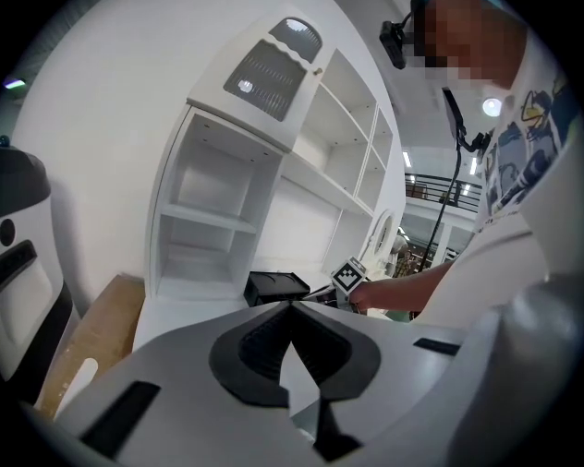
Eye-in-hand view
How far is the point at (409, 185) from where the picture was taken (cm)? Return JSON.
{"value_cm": 351.4}
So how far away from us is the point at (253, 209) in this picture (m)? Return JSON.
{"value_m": 0.454}
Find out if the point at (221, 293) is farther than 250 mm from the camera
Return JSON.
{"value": true}
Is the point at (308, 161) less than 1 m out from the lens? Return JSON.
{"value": true}
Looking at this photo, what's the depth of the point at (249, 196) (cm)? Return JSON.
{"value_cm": 51.9}
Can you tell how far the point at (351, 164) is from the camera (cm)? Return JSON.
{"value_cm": 64.3}
